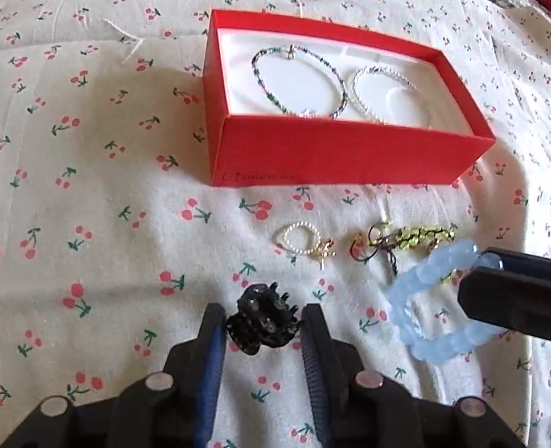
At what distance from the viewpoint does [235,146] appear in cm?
16.1

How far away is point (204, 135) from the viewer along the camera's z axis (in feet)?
0.660

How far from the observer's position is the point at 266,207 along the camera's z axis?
0.628ft

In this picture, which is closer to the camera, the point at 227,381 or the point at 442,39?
the point at 227,381

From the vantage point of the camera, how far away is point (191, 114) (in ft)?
0.661

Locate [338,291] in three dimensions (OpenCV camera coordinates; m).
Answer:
(0.034, 0.036, 0.184)

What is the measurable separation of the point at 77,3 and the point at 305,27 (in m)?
0.183

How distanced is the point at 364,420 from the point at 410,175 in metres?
0.180

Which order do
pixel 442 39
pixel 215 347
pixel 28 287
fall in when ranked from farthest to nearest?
pixel 442 39
pixel 28 287
pixel 215 347

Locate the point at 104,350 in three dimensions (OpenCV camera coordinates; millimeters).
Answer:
(-77, 57, 137)

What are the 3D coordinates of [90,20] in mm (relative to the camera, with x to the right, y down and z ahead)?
(-138, -156, 206)

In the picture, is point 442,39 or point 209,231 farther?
point 442,39

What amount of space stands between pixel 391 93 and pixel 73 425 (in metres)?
0.239

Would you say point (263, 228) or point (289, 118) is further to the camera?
point (263, 228)

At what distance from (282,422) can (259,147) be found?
130 mm

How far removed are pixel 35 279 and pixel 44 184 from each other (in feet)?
0.175

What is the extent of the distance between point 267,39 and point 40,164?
155mm

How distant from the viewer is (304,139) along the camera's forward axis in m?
0.166

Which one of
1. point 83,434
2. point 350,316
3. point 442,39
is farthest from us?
point 442,39

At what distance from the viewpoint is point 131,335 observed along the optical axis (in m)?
0.143

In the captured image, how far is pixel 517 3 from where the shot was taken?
464mm

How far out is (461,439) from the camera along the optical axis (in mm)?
57

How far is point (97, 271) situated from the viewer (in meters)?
0.149
